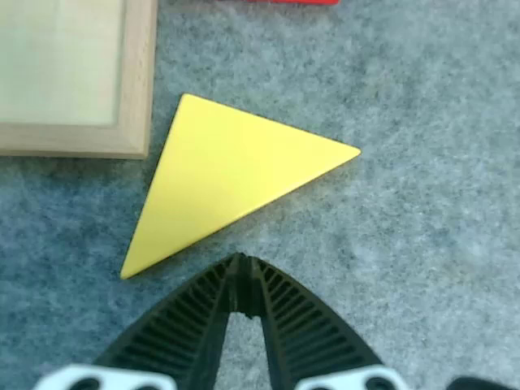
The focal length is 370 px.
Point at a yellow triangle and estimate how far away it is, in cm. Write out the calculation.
Pixel: (230, 160)
Endpoints: (180, 101), (241, 216)
Apparent size = sqrt((241 - 180)^2 + (216 - 101)^2) = 130 px
True size ≈ 4.6 cm
Depth = focal length * true size / apparent size = 370 * 4.6 / 130 = 13.1 cm
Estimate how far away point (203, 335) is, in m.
0.087
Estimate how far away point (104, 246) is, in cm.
12.9
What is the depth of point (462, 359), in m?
0.137
